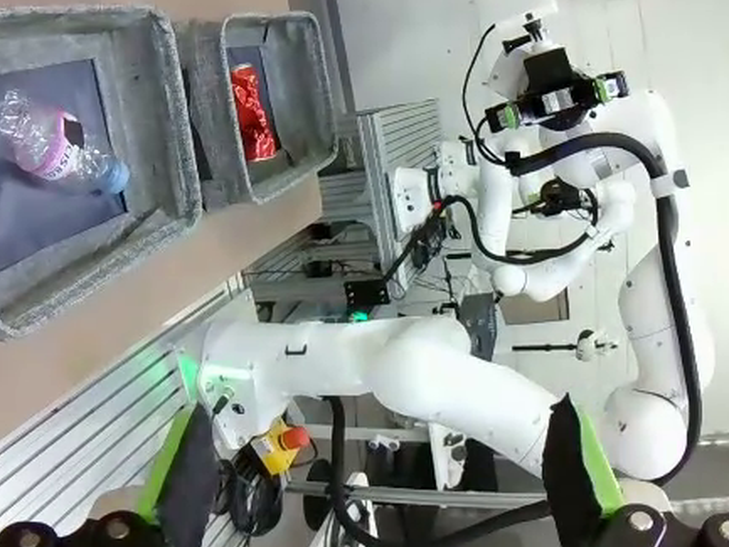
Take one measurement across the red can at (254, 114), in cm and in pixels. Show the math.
Physical size ≈ 12.3 cm
Opposite edges: (245, 64), (263, 158)
Apparent size = √((263 - 245)² + (158 - 64)²) = 96 px
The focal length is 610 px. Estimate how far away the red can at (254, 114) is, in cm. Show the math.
Distance from the camera = focal length × physical size / apparent size = 610 × 12.3 / 96 = 78.2 cm
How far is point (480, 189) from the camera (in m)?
1.88
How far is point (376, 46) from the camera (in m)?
3.50
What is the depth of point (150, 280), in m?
0.63
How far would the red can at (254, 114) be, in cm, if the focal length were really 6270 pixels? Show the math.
Distance from the camera = focal length × physical size / apparent size = 6270 × 12.3 / 96 = 803.3 cm
